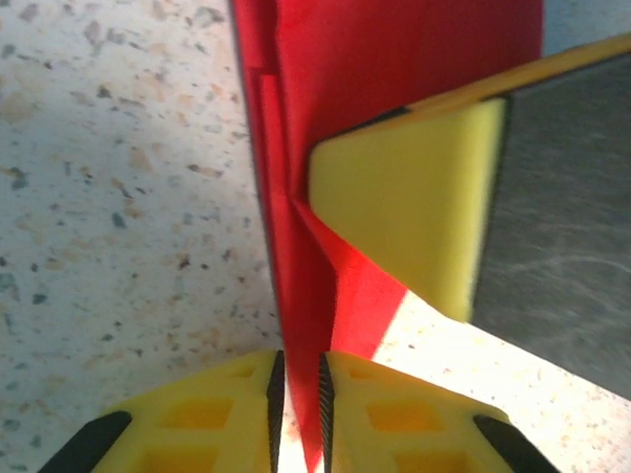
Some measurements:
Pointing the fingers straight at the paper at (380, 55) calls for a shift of 2 cm right and 6 cm up.
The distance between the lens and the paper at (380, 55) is 10 cm.
